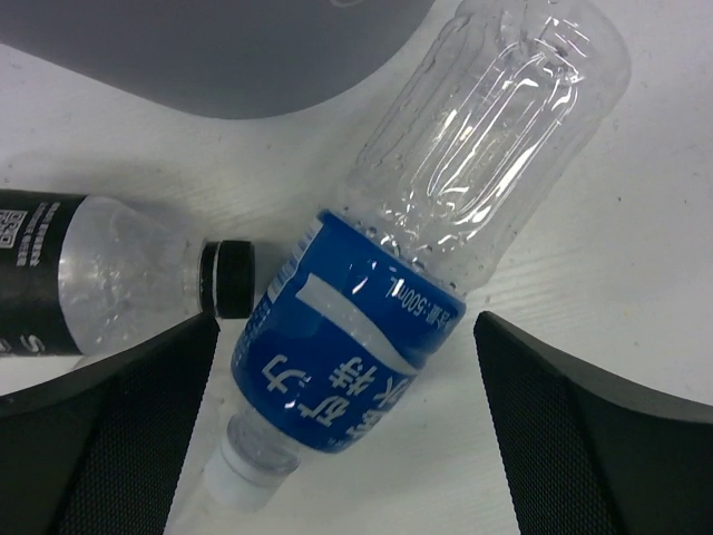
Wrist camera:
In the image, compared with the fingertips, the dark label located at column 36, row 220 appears higher.
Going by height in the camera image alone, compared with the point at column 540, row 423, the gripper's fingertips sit higher.
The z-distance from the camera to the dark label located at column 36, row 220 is 141 millimetres.
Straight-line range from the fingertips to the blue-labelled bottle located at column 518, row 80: 133 millimetres.
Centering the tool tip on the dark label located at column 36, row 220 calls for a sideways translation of 99 millimetres to the left.
